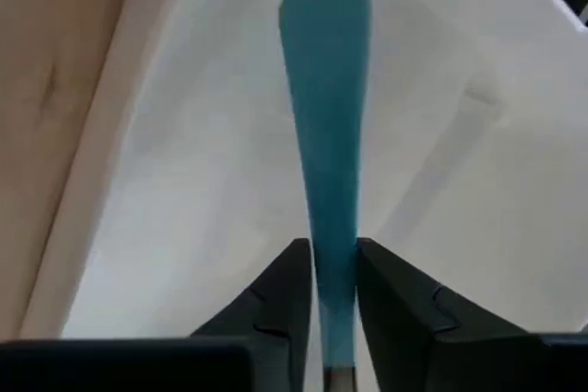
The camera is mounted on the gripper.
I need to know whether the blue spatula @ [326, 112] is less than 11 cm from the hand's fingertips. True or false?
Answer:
true
